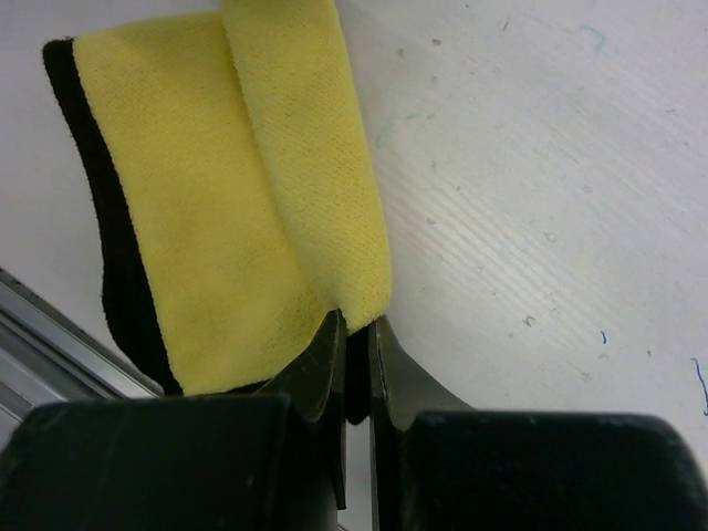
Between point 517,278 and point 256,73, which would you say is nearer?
point 256,73

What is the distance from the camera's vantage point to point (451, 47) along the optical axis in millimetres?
182

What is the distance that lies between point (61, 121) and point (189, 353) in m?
0.117

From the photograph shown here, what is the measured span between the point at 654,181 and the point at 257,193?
161mm

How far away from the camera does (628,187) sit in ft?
0.585

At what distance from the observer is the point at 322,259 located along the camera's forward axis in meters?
0.144

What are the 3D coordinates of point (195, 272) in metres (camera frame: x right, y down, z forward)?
(-0.065, 0.000, 0.169)

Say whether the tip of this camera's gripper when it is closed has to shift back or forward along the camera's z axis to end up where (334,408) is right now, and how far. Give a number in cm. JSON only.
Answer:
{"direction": "back", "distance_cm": 7.7}

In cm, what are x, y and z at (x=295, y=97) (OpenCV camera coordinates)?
(-2.3, -5.9, 14.6)

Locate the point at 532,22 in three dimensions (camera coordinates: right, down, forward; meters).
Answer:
(0.071, -0.105, 0.181)

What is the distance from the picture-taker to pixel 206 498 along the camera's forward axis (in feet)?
0.097

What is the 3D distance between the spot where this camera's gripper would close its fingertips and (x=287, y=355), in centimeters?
3.0

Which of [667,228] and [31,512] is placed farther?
[667,228]

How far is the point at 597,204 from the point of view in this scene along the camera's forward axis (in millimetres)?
179

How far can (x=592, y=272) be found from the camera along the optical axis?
178 millimetres

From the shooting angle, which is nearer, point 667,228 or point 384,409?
point 384,409

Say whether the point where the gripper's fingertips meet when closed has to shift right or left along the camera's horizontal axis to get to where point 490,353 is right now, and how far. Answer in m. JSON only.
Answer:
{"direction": "right", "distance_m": 0.054}

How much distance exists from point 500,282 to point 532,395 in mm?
48

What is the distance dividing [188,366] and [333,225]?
0.082 metres

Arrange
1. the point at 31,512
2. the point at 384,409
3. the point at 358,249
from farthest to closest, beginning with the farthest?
the point at 358,249 > the point at 384,409 > the point at 31,512

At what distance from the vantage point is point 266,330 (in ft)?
0.529

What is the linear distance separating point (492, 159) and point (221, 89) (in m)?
0.111

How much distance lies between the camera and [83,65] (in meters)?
0.158

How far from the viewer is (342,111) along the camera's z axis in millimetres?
147

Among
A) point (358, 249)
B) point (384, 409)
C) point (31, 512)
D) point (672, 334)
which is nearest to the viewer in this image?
point (31, 512)

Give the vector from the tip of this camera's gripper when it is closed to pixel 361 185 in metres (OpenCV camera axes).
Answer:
(0.001, -0.047, -0.002)

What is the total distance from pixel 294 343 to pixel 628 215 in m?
0.145
